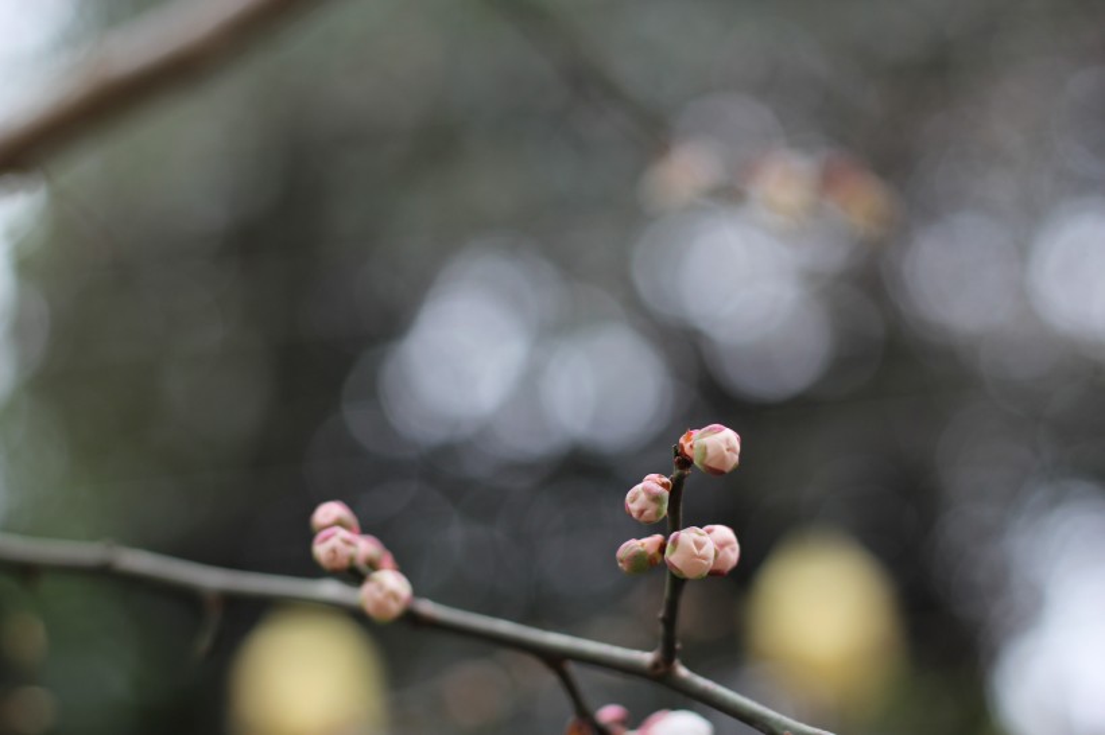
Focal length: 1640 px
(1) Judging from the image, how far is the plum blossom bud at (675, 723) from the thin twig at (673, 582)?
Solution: 22 millimetres
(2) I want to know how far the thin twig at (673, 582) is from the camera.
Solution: 191 millimetres
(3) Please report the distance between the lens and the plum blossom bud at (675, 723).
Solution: 202 millimetres
